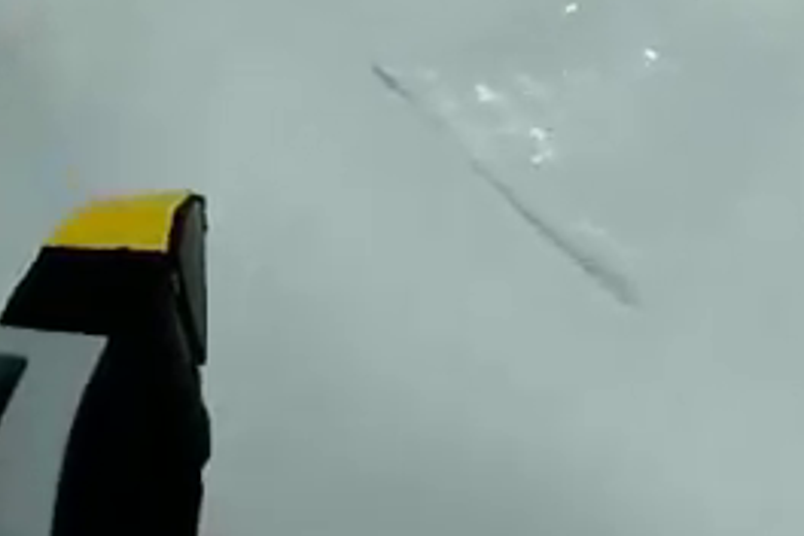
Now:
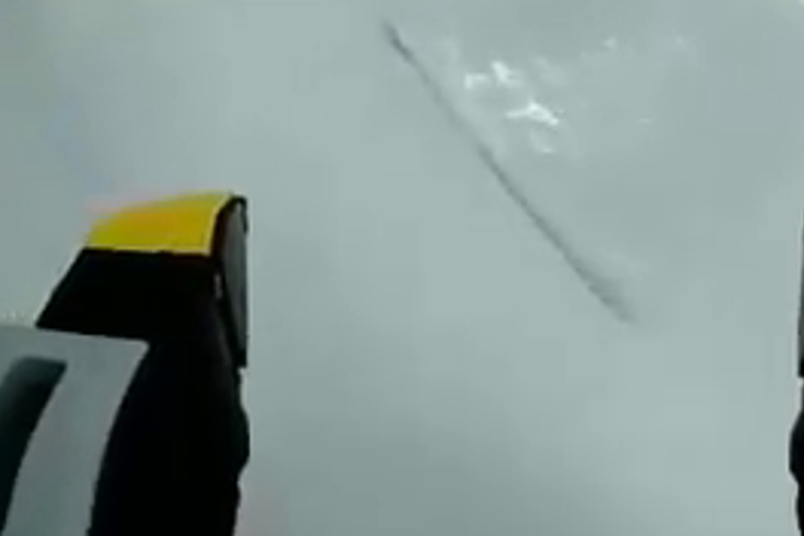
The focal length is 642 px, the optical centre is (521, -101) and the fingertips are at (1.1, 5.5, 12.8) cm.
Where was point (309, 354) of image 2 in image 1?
[308, 368]
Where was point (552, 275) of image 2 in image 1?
[553, 274]
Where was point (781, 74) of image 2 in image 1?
[752, 74]
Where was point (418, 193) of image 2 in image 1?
[419, 208]
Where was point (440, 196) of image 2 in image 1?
[440, 209]
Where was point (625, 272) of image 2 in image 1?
[626, 266]
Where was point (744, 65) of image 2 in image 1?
[715, 69]
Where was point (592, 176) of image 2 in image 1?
[583, 179]
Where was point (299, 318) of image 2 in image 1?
[313, 331]
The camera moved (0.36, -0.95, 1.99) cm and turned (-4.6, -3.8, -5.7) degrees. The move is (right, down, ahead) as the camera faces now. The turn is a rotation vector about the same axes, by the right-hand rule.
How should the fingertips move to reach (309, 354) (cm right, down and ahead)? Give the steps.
Match in image 1: (308, 368)
Lens distortion: large, but it mostly cancels out here
Without the rotation = (308, 368) rotated by (4.6, 3.8, 5.7) degrees = (324, 265)
Parallax in y = 265 − 354 = -89 px
Pixels from centre = 265 − (-101) = 366 px
Depth = (focal length × move down − pixels from centre × move ahead) / parallax = (642 × (-0.95) − 366 × 1.99) / (-89) = (-609.9 − 728.34) / (-89) = -1338.24 / (-89) = 15.0 cm
Right of the camera ≈ -6.4 cm
Down from the camera ≈ 13.7 cm
Offset = (right, down, depth) − fingertips = (-6.4, 13.7, 15.0) − (1.1, 5.5, 12.8) = (-7.5, 8.2, 2.2) cm
Between the fingers? no
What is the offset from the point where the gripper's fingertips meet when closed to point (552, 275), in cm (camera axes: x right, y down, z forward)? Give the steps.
Match in image 1: (553, 274)
Lens distortion: large, but it mostly cancels out here
Without the rotation = (553, 274) rotated by (4.6, 3.8, 5.7) degrees = (560, 212)
Parallax in y = 212 − 275 = -63 px
Pixels from centre = 212 − (-101) = 313 px
Depth = (focal length × move down − pixels from centre × move ahead) / parallax = (642 × (-0.95) − 313 × 1.99) / (-63) = (-609.9 − 622.87) / (-63) = -1232.77 / (-63) = 19.6 cm
Right of the camera ≈ 1.1 cm
Down from the camera ≈ 13.1 cm
Offset = (right, down, depth) − fingertips = (1.1, 13.1, 19.6) − (1.1, 5.5, 12.8) = (0.0, 7.6, 6.8) cm
Between the fingers? no
